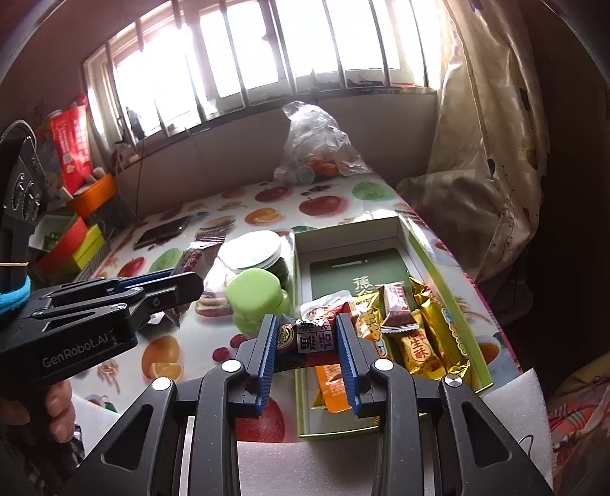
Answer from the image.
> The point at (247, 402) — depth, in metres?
0.066 metres.
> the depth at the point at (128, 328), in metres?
0.075 metres.
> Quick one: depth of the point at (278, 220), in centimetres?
43.7 centimetres.
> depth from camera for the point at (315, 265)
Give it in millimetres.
307 millimetres.
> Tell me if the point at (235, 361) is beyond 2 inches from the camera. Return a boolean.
True
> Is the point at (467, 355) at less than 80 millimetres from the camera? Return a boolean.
False
